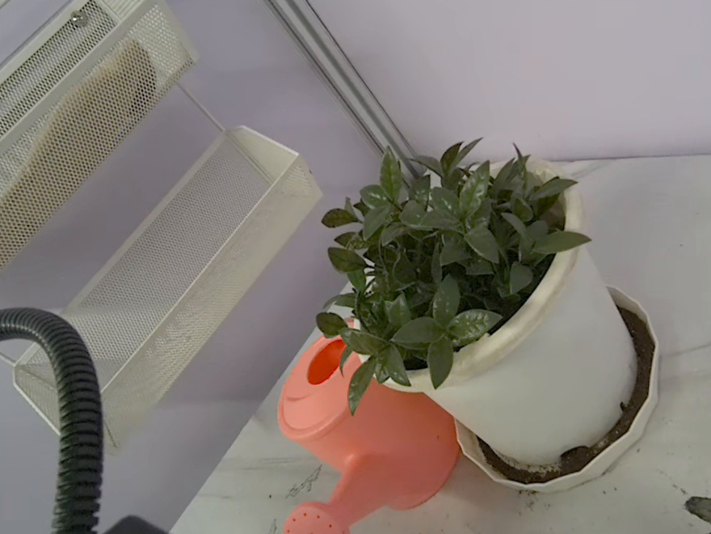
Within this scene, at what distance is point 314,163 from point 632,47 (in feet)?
1.39

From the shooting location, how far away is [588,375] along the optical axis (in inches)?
12.29

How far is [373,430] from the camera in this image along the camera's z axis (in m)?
0.38

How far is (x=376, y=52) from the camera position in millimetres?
679

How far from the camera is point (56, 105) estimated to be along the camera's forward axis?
47.7cm

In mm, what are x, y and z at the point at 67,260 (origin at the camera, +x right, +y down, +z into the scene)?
(-294, -2, 622)

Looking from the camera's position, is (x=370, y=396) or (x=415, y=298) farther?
(x=370, y=396)

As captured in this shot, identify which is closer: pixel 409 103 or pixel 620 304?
pixel 620 304

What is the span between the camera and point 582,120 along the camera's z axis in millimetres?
518

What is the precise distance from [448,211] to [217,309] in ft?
1.15

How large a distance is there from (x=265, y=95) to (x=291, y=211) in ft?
0.62

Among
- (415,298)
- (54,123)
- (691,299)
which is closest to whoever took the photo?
(415,298)

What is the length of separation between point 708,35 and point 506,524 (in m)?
0.35

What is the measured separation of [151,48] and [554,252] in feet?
1.33

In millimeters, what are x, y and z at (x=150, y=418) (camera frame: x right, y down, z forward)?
(-241, 174, 686)

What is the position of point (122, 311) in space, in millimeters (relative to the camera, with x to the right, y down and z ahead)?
(-242, 47, 619)

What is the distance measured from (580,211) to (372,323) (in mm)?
128

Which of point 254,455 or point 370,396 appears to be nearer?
point 370,396

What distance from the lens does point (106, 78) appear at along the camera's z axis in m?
0.49

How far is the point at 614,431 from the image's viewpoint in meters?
0.33

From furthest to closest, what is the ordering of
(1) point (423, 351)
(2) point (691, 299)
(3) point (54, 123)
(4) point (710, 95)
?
1. (3) point (54, 123)
2. (4) point (710, 95)
3. (2) point (691, 299)
4. (1) point (423, 351)

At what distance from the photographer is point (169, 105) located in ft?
2.15

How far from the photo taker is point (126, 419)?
537 millimetres
